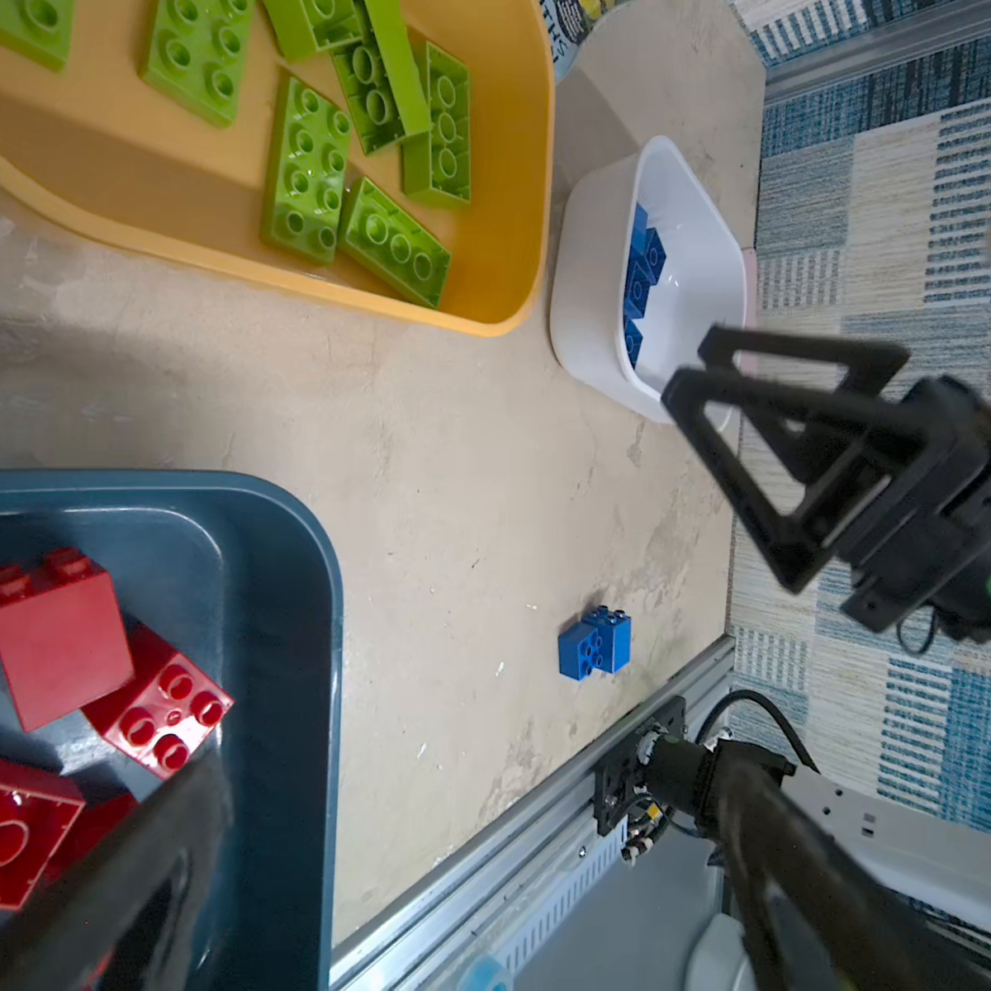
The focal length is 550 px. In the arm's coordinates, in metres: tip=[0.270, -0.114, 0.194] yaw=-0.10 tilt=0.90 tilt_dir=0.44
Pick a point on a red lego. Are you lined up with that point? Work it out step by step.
Red lego: at (55, 621)
Where the gripper would land if it went straight down: (145, 604)
Gap right in the picture ~ -0.034 m
Gap up in the picture ~ 0.007 m (measured parallel to the ground, though from here the point appears below the landing spot)
Picture right, in the arm's axes = (cos(yaw), sin(yaw)) = (cos(-0.10), sin(-0.10)) = (0.995, -0.100)
Picture up, in the arm's axes = (-sin(yaw), cos(yaw)) = (0.100, 0.995)
Move = gap right * picture right + gap up * picture up = -0.034 * (0.995, -0.100) + 0.007 * (0.100, 0.995) = (-0.033, 0.010) m
Target = tip + move = (0.270, -0.114) + (-0.033, 0.010) = (0.237, -0.104) m
Distance to move = sqrt((-0.033)**2 + 0.010**2) = 0.034 m
Lined up (within 0.02 m)? 0.034 >= 0.02, so no
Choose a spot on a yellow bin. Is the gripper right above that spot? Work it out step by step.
Yellow bin: at (78, 149)
Where the gripper would land if it went straight down: (145, 604)
Gap right in the picture ~ -0.019 m
Gap up in the picture ~ 0.150 m
Picture right, in the arm's axes = (cos(yaw), sin(yaw)) = (cos(-0.10), sin(-0.10)) = (0.995, -0.100)
Picture up, in the arm's axes = (-sin(yaw), cos(yaw)) = (0.100, 0.995)
Move = gap right * picture right + gap up * picture up = -0.019 * (0.995, -0.100) + 0.150 * (0.100, 0.995) = (-0.004, 0.151) m
Target = tip + move = (0.270, -0.114) + (-0.004, 0.151) = (0.266, 0.037) m
Distance to move = sqrt((-0.004)**2 + 0.151**2) = 0.151 m
Lined up (within 0.02 m)? 0.151 >= 0.02, so no
